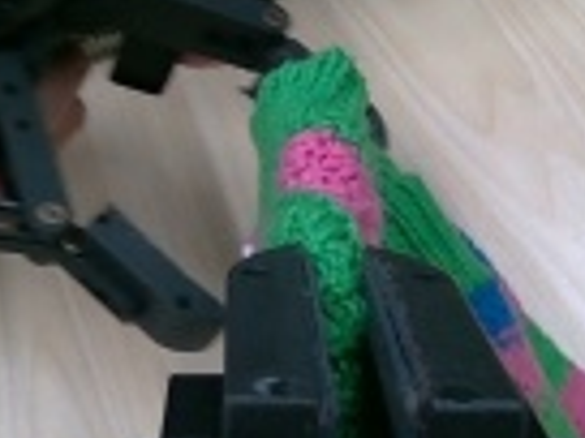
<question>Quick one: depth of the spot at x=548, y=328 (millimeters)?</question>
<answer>I'd say 278 millimeters.</answer>
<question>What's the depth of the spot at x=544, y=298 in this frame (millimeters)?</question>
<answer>284 millimeters or so.</answer>
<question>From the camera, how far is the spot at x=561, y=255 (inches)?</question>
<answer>Roughly 12 inches.</answer>
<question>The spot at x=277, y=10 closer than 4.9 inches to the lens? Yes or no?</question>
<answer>no</answer>
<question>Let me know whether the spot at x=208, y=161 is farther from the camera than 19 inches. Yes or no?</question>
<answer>no</answer>
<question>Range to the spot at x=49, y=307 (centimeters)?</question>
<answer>Approximately 31 centimeters.</answer>
